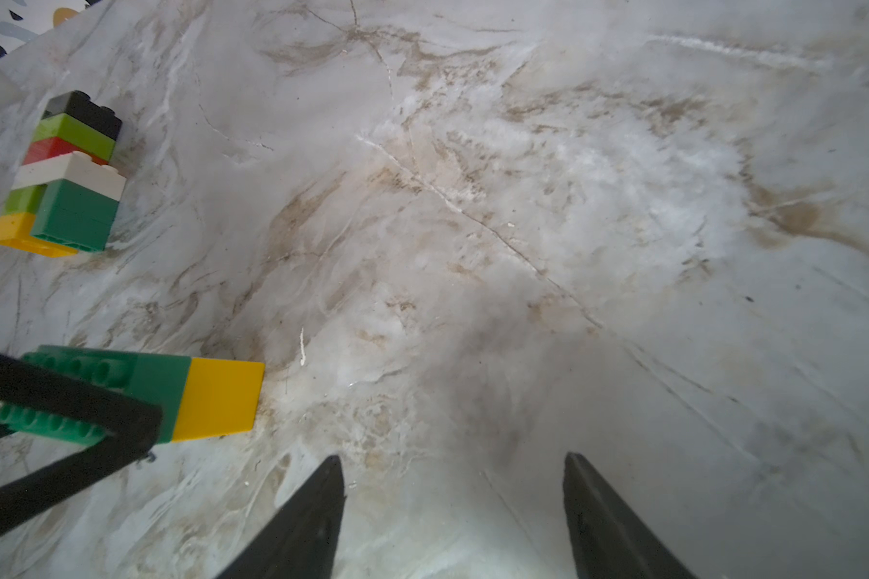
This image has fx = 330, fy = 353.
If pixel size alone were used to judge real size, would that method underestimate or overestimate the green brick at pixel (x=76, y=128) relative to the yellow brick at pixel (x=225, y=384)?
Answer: underestimate
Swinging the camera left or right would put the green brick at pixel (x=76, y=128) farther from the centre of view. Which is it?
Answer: right
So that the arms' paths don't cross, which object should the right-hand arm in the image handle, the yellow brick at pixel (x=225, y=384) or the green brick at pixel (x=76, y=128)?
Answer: the yellow brick
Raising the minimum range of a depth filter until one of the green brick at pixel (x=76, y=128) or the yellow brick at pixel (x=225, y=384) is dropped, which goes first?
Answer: the yellow brick
